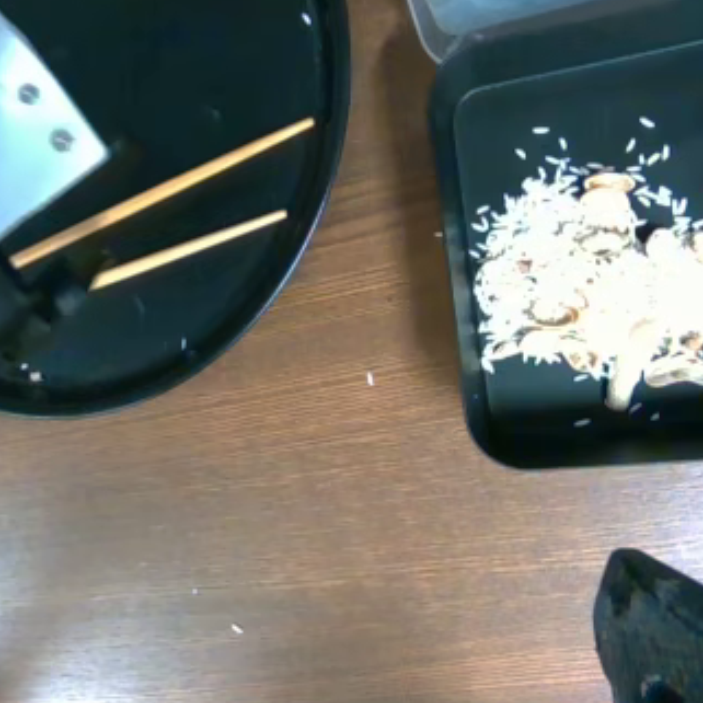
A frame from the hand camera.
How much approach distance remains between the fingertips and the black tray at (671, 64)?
265 millimetres.
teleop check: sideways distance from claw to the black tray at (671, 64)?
185 millimetres right.
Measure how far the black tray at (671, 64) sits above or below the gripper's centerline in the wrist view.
45 millimetres up.
